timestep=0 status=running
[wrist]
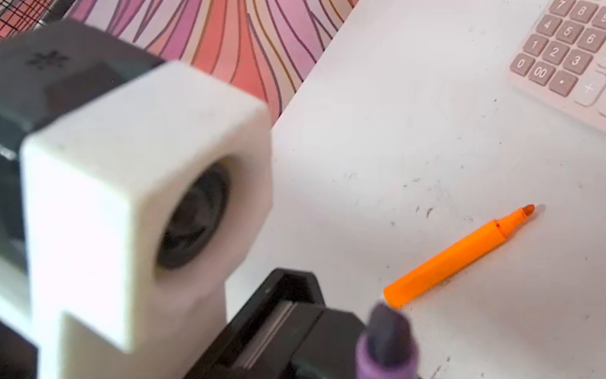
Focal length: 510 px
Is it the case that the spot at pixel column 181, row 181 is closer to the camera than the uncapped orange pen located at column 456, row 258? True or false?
true
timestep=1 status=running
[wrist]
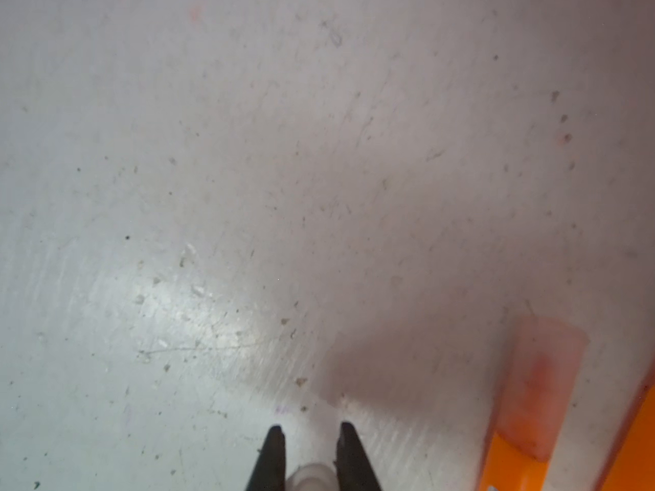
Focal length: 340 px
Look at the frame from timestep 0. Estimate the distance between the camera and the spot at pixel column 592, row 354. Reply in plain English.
The spot at pixel column 592, row 354 sits 26.1 centimeters from the camera.
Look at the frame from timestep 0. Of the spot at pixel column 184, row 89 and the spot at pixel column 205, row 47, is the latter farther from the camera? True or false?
true
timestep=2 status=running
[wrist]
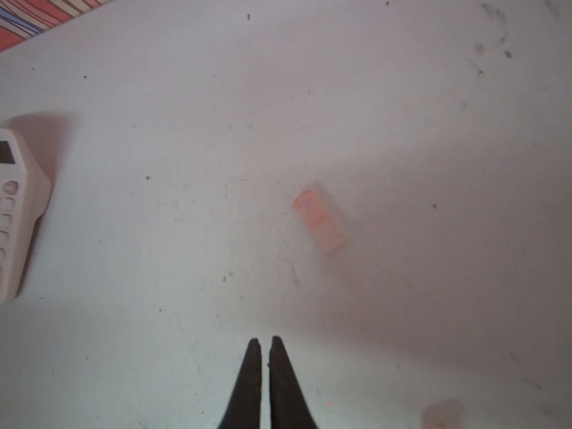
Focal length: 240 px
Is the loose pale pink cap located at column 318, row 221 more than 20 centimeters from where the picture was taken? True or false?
false
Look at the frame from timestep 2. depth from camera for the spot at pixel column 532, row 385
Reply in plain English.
The photo places the spot at pixel column 532, row 385 at a depth of 12.0 centimeters.
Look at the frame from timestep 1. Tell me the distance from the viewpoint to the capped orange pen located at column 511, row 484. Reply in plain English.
The distance between the lens and the capped orange pen located at column 511, row 484 is 10.5 centimeters.
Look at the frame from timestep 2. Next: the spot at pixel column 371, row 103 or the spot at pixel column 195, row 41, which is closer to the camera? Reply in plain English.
Of the spot at pixel column 371, row 103 and the spot at pixel column 195, row 41, the camera is closer to the spot at pixel column 371, row 103.
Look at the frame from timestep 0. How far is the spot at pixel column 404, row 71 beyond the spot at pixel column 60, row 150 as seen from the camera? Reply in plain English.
From the camera, the spot at pixel column 404, row 71 is more distant than the spot at pixel column 60, row 150 by 43.2 centimeters.
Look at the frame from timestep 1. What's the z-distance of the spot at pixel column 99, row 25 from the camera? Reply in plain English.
Along the camera's viewing axis, the spot at pixel column 99, row 25 is 9.7 centimeters out.
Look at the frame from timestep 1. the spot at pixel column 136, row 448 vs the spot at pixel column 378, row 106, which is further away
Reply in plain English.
Out of the spot at pixel column 136, row 448 and the spot at pixel column 378, row 106, the one further from the camera is the spot at pixel column 136, row 448.
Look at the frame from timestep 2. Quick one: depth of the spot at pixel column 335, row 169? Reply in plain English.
The photo places the spot at pixel column 335, row 169 at a depth of 16.0 centimeters.
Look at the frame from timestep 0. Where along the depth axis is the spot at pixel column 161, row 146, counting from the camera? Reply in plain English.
The spot at pixel column 161, row 146 lies at roughly 7.8 centimeters from the camera.
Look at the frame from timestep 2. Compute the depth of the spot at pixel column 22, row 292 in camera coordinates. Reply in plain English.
The spot at pixel column 22, row 292 appears at a camera distance of 19.2 centimeters.
